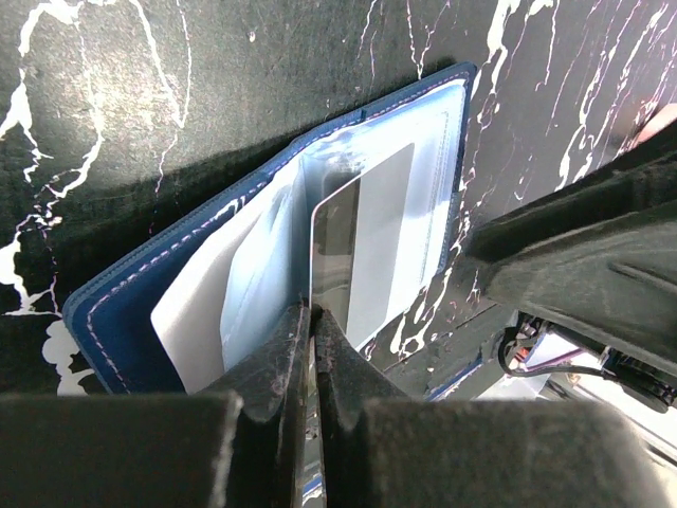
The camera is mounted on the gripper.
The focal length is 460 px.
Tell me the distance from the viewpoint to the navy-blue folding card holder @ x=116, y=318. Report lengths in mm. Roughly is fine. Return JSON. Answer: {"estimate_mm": 103}
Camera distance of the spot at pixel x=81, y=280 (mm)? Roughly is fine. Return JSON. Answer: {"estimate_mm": 104}
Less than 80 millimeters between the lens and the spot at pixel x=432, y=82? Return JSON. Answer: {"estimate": false}
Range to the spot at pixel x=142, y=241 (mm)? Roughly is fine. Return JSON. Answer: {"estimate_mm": 111}
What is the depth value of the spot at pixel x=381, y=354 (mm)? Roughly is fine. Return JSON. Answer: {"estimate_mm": 245}
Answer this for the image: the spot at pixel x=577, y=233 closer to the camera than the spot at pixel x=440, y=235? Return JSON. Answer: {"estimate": true}
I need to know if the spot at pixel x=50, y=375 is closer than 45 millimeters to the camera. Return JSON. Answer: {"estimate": false}
